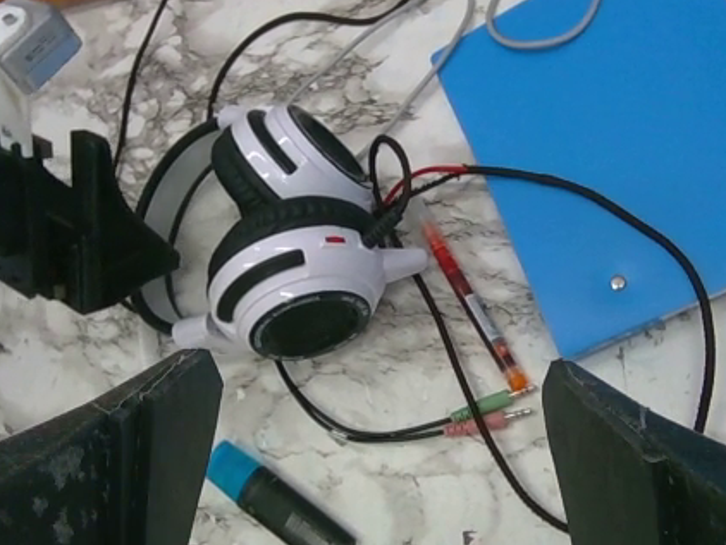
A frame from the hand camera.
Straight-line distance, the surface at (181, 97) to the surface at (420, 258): 28.0 centimetres.
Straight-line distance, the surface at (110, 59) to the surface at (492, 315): 43.7 centimetres.
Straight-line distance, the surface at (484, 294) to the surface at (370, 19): 22.6 centimetres.
